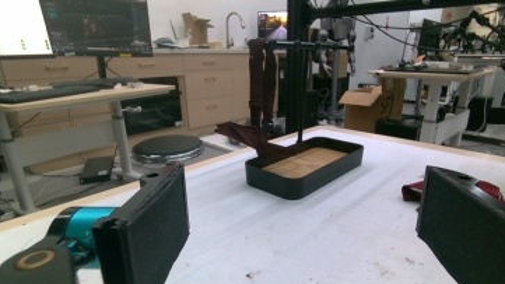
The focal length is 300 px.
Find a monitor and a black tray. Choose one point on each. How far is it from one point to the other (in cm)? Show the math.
Monitor: at (97, 27), depth ≈ 162.0 cm
Black tray: at (288, 188), depth ≈ 38.6 cm
Gap across the image ≈ 124.3 cm
Depth gap = 162.0 - 38.6 = 123.4 cm
Straight-line distance = √(gap across the image² + depth gap²) = √(124.3² + 123.4²) = 175.2 cm
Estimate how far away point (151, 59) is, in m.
2.551
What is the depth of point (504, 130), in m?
3.133
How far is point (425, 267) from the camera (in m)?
0.268
